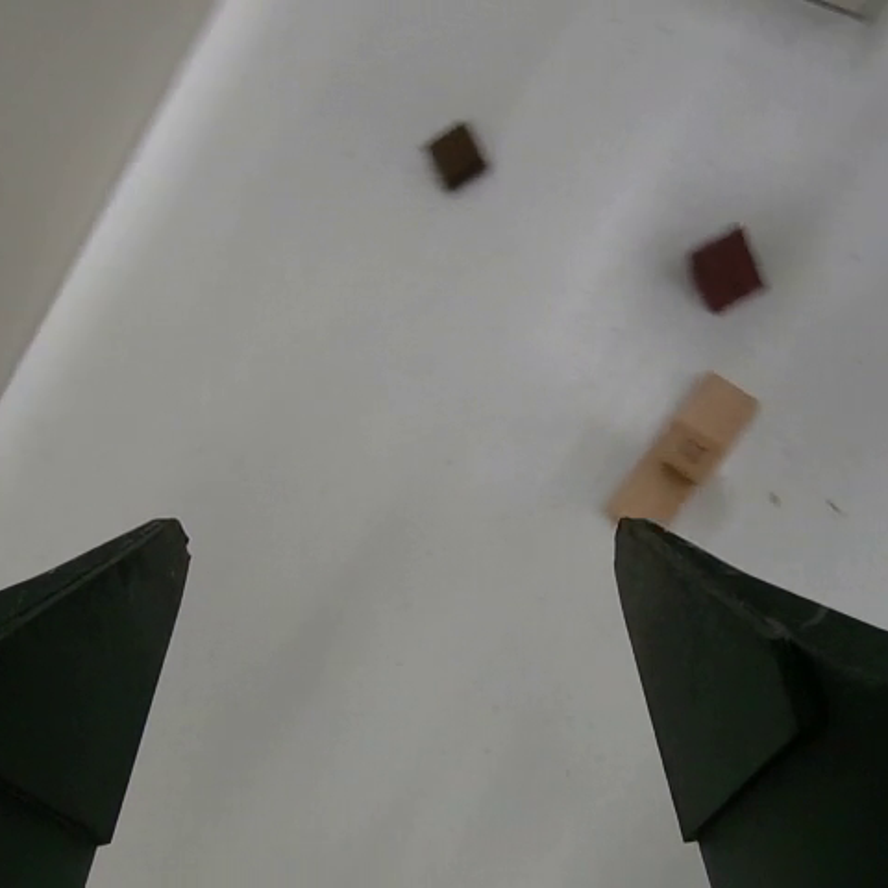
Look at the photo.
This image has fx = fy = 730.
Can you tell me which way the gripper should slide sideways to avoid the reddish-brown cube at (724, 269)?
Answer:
left
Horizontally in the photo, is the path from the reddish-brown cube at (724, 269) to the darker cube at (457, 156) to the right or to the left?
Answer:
left
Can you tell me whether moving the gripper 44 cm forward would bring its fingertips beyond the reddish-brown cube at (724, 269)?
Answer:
yes
